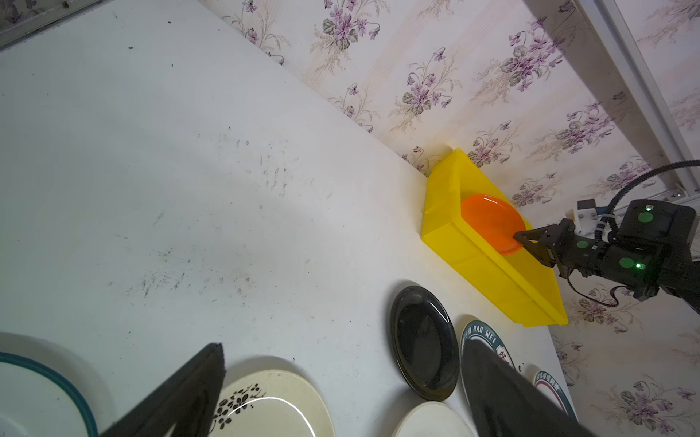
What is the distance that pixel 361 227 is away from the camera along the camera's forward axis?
423 mm

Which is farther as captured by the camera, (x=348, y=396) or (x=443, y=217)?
(x=443, y=217)

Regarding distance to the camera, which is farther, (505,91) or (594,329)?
(594,329)

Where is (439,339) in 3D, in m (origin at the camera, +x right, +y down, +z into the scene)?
(0.155, 0.191, 0.406)

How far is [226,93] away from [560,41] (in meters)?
0.61

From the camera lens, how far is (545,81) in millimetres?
508

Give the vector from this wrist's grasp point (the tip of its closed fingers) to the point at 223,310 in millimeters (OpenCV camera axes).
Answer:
(-126, 41, 161)

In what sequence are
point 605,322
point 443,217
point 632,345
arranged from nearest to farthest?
point 443,217, point 632,345, point 605,322

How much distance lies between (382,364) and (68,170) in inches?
15.71

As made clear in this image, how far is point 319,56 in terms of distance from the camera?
1.642 feet

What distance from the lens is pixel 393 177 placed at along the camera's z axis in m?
0.55

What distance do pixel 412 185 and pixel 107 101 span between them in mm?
529

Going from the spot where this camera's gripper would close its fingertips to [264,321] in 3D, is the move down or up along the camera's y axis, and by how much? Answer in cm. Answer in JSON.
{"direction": "down", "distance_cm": 5.9}

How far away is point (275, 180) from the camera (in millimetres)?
363

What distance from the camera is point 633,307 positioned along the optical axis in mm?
630

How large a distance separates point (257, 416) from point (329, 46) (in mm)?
558

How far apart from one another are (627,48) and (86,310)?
775mm

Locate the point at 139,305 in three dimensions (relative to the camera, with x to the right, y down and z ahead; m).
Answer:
(-0.185, 0.076, 0.219)

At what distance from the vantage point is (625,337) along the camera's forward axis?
0.62m

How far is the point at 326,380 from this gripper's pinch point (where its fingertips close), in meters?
0.23

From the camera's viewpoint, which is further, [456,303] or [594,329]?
[594,329]

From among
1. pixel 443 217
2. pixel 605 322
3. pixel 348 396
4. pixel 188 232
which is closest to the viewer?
pixel 188 232

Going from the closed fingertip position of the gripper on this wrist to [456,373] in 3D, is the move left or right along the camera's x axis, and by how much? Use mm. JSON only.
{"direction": "right", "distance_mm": 171}

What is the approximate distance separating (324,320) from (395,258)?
0.18 metres

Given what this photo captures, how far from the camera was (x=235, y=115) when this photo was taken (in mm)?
372

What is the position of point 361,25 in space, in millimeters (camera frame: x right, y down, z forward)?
(31, -338, 468)

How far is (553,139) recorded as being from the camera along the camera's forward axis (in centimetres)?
59.5
